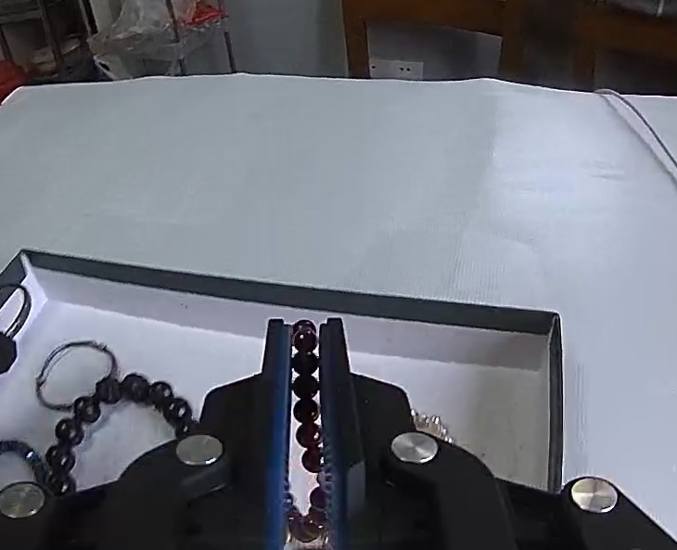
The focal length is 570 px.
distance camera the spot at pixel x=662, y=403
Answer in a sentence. Measured from the camera, the spot at pixel x=662, y=403 is 241 mm away.
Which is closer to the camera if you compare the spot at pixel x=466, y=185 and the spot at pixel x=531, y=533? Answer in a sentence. In the depth comparison of the spot at pixel x=466, y=185 and the spot at pixel x=531, y=533, the closer one is the spot at pixel x=531, y=533.
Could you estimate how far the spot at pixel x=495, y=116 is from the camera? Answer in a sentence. The depth of the spot at pixel x=495, y=116 is 434 mm.
